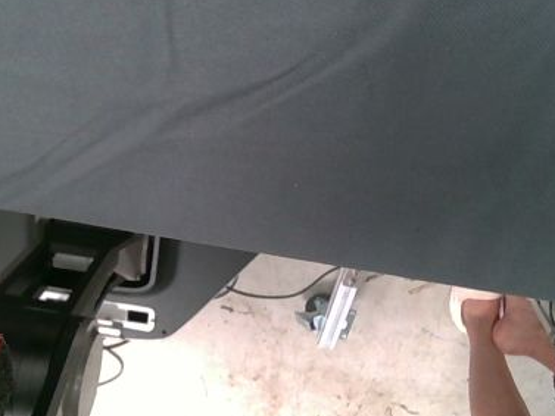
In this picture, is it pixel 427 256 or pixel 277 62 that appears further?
pixel 427 256

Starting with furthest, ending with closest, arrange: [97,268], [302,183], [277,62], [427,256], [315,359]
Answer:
[315,359] > [97,268] > [427,256] > [302,183] > [277,62]

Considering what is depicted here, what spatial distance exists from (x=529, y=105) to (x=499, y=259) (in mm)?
75

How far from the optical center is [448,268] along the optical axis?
27.1cm

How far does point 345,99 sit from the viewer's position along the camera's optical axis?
0.229m

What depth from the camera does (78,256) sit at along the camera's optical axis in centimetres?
77.8

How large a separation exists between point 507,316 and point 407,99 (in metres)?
1.054

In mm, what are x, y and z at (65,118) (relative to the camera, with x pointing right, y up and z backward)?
(-88, 37, -228)

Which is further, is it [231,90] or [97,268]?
[97,268]

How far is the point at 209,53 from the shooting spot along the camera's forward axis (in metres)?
0.218

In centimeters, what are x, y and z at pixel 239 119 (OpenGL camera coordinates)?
(-1.6, 3.6, -23.2)

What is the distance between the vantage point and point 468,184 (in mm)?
250

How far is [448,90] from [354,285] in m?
0.895

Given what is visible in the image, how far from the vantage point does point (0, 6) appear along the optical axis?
8.09 inches

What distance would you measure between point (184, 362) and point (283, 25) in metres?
1.283

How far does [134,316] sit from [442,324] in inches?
30.12

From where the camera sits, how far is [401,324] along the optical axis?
1.372 metres

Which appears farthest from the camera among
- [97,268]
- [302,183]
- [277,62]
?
[97,268]

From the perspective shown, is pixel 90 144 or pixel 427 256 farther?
pixel 427 256

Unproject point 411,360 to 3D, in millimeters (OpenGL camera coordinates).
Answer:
(329, -378, -1419)

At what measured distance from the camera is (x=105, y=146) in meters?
0.235

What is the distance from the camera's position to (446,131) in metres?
0.237

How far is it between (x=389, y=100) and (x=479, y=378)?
3.337 ft
